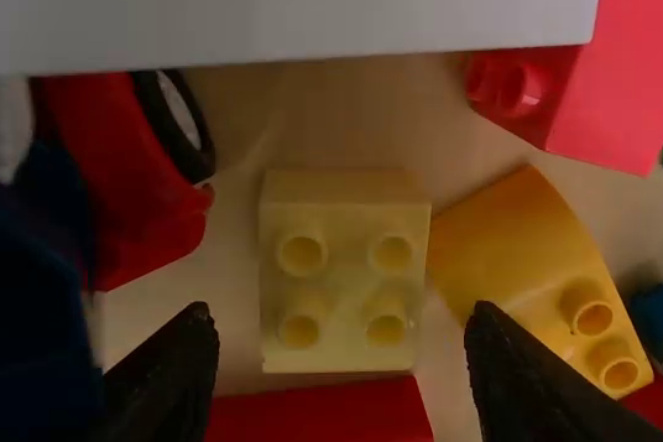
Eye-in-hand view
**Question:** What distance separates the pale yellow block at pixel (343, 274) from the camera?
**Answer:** Its depth is about 0.092 m.

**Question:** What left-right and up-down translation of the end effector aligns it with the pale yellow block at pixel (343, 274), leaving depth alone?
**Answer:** Go 0.001 m to the right and 0.012 m up.

